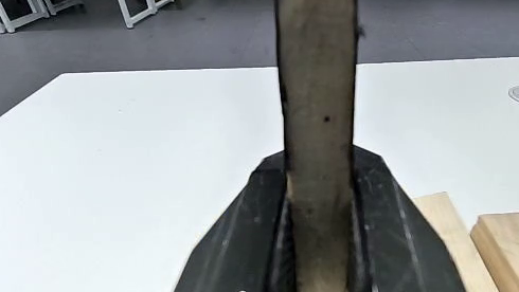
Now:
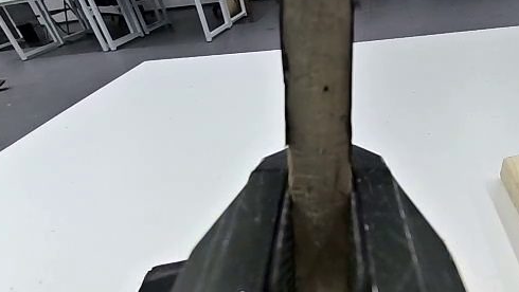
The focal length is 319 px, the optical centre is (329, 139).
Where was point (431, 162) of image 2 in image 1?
hidden
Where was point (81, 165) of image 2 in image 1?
[1, 204]
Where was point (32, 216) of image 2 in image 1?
out of view
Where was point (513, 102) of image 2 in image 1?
[419, 140]
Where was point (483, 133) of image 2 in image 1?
[394, 170]
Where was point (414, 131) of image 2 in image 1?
hidden
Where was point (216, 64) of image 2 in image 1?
[146, 82]
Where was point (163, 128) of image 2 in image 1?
[91, 160]
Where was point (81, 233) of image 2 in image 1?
[14, 282]
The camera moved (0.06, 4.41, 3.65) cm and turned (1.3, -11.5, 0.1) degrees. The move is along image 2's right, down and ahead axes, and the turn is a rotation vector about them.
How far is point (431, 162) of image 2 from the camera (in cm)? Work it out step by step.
Match in image 1: hidden, so can't triangulate
Depth ≈ 24.9 cm
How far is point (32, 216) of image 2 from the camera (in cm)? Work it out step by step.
Match in image 1: out of view, so can't triangulate
Depth ≈ 26.2 cm
